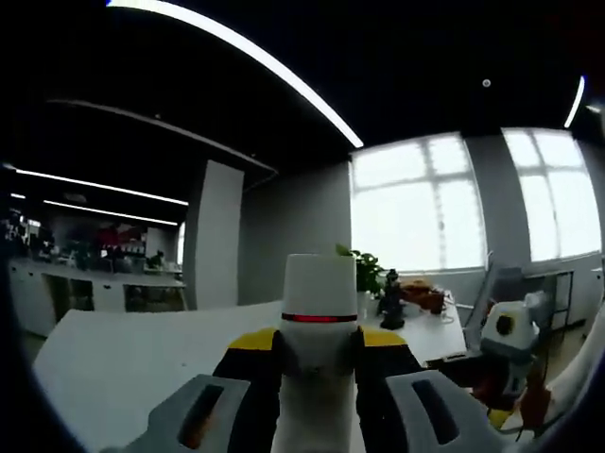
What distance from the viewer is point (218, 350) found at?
0.48 metres

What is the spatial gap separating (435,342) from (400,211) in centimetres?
195.0

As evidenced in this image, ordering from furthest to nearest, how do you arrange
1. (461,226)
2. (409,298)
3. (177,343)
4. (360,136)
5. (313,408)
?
1. (360,136)
2. (461,226)
3. (409,298)
4. (177,343)
5. (313,408)

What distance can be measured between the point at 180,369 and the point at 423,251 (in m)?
2.34

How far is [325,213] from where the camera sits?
8.924 feet

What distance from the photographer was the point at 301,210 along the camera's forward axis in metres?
2.96

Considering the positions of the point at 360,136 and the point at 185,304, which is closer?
the point at 360,136

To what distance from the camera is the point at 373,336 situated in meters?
0.09

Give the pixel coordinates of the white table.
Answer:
(131, 363)

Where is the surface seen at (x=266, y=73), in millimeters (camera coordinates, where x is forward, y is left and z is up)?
(1438, 454, 1624)

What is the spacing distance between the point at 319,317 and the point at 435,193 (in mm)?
2428

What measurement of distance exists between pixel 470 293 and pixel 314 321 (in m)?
2.36

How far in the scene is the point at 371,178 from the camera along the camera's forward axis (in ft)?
8.04

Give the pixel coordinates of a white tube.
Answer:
(319, 311)

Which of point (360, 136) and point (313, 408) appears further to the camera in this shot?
point (360, 136)

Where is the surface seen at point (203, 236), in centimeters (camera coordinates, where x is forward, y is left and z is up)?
(260.7, 157.5, 1.5)

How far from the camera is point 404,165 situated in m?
2.20

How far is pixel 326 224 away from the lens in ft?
8.85

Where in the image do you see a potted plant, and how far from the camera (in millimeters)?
(364,269), 1016 millimeters

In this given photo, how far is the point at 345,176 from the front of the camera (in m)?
2.60
